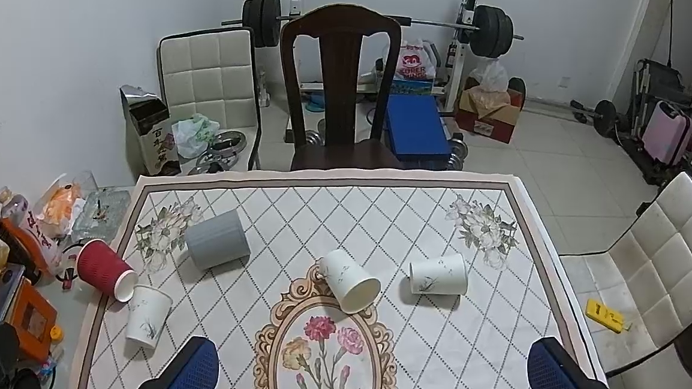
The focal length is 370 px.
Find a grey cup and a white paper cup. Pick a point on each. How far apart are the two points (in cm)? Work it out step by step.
Grey cup: pixel (214, 241), depth: about 57.9 cm
White paper cup: pixel (351, 282), depth: about 55.4 cm
Difference in the image plane: about 24.0 cm
Depth difference = 57.9 - 55.4 = 2.5 cm
Total distance = sqrt(difference in the image plane^2 + depth difference^2) = sqrt(24.0^2 + 2.5^2) = 24.1 cm
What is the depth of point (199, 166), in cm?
124.6
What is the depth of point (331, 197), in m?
0.763
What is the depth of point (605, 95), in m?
2.604
